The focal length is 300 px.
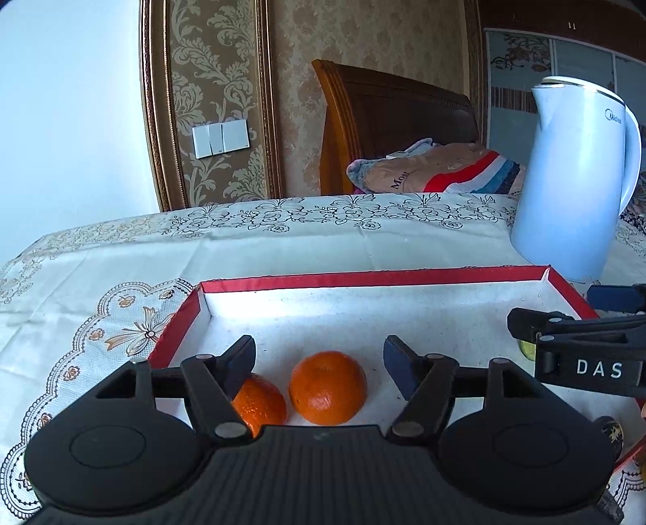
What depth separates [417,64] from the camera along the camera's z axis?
1443 mm

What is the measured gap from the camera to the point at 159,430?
0.05 m

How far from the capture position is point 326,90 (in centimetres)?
96.7

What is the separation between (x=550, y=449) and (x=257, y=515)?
0.06 meters

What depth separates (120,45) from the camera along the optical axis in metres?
0.47

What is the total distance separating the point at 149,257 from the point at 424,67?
1919mm

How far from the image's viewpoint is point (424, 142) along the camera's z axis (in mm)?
1408

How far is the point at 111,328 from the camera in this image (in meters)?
0.23

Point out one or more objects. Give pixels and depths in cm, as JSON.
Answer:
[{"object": "wooden chair", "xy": [388, 121], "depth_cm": 120.2}, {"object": "red-rimmed tray", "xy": [376, 279], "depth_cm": 23.3}, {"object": "orange", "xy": [328, 388], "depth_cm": 14.3}]

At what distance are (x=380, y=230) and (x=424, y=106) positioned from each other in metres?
1.46

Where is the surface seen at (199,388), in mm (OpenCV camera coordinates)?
(-34, 34, 75)

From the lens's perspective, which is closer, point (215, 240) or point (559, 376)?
point (559, 376)

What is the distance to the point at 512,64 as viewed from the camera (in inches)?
89.31

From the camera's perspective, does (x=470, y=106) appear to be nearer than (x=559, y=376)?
No

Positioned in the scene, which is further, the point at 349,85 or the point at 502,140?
the point at 502,140

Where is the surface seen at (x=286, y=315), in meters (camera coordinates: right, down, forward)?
(-0.026, 0.037, 0.237)

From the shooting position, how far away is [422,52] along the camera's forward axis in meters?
1.44

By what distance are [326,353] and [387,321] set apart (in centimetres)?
8.2
